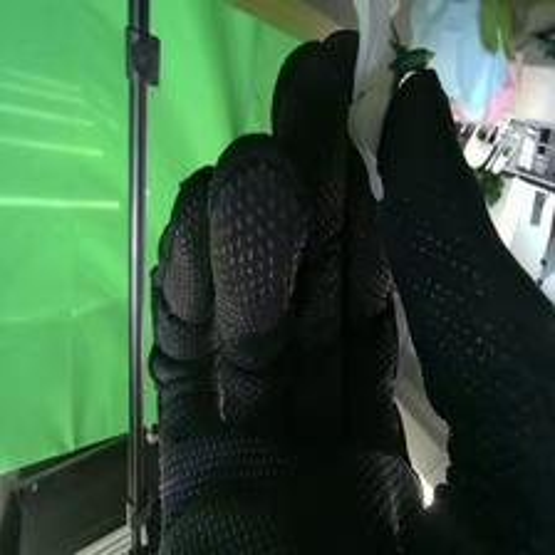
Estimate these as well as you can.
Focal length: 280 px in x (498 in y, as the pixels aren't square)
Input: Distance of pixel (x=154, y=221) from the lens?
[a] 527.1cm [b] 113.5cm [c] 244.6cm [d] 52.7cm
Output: [b] 113.5cm
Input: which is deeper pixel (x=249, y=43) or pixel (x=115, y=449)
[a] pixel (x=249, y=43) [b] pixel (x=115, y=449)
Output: [b] pixel (x=115, y=449)
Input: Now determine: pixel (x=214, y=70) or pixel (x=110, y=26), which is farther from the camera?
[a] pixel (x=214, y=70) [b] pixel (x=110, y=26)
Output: [a] pixel (x=214, y=70)
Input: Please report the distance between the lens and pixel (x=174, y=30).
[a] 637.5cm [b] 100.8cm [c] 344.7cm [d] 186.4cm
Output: [b] 100.8cm
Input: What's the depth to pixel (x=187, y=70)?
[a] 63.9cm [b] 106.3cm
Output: [b] 106.3cm
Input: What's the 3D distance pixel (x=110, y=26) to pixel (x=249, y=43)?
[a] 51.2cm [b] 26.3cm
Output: [a] 51.2cm
